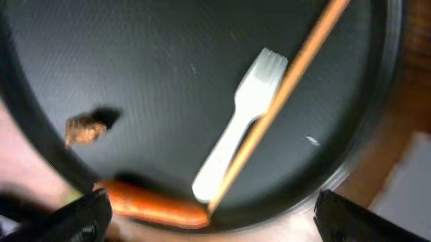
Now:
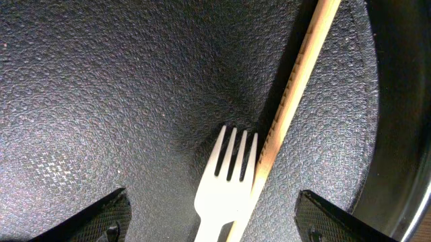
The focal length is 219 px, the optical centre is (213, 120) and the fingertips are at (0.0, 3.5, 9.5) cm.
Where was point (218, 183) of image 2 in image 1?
[257, 83]
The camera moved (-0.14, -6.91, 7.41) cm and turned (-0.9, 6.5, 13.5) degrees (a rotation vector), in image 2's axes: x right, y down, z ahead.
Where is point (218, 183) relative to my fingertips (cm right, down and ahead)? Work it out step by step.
In image 1: (257, 83)
Lens distortion: small
Corrected for the turn = (257, 83) rotated by (0.9, -6.5, -13.5) degrees = (222, 74)
Shift in y = 74 − 183 = -109 px
Pixels from centre = 74 − 120 = -46 px
Depth = (focal length × move down − pixels from centre × move ahead) ÷ shift = (219 × (-6.91) − (-46) × 7.41) ÷ (-109) = (-1513.29 − (-340.86)) ÷ (-109) = -1172.43 ÷ (-109) = 10.8 cm
Right of the camera = (x − centre x) × depth ÷ focal length = (218 − 213) × 10.8 ÷ 219 = 0.2 cm
Down from the camera = (y − centre y) × depth ÷ focal length = (183 − 120) × 10.8 ÷ 219 = 3.1 cm
Offset = (right, down, depth) − fingertips = (0.2, 3.1, 10.8) − (0.0, 3.5, 9.5) = (0.2, -0.4, 1.3) cm
Between the fingers? maybe
